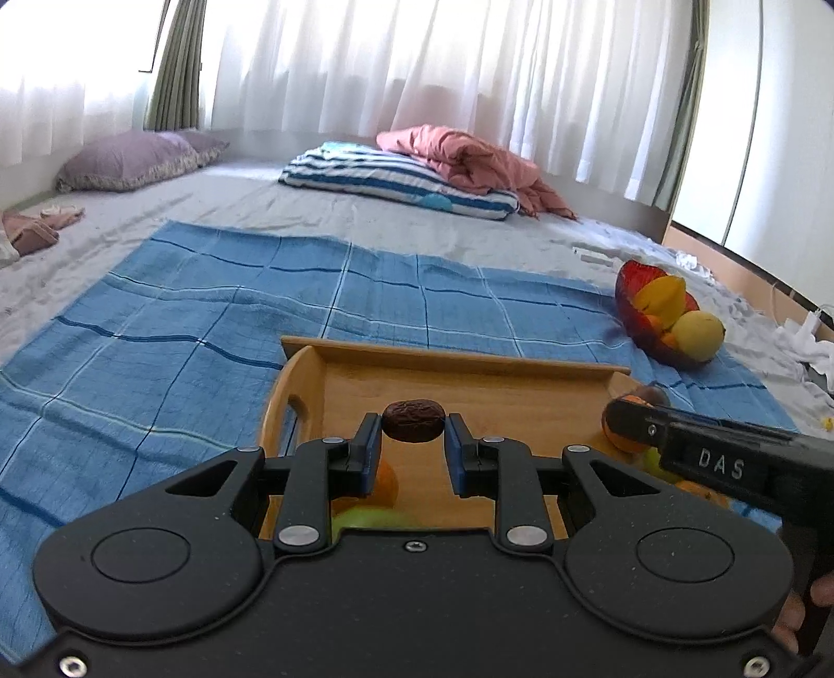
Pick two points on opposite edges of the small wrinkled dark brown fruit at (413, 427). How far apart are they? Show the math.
Real size ≈ 1.9 cm
Endpoints: (413, 399), (413, 443)
Apparent size = 443 − 399 = 44 px
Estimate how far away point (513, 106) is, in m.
1.437
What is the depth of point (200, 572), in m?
0.045
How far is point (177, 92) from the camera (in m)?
1.114
